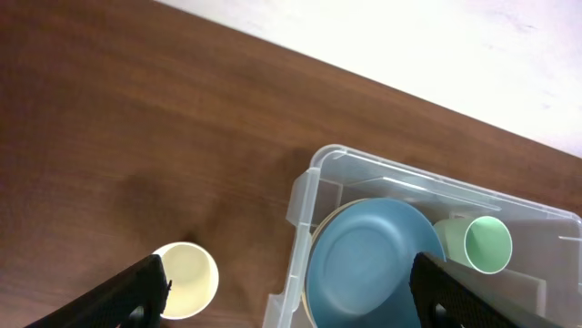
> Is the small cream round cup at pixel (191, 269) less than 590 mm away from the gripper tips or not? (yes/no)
yes
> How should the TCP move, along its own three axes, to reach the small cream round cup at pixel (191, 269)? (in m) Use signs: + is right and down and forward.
[-0.125, 0.208, 0.202]
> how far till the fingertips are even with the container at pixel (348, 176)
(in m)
0.273
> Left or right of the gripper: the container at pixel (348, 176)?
right
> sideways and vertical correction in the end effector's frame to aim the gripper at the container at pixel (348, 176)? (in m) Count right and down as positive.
[0.075, 0.113]
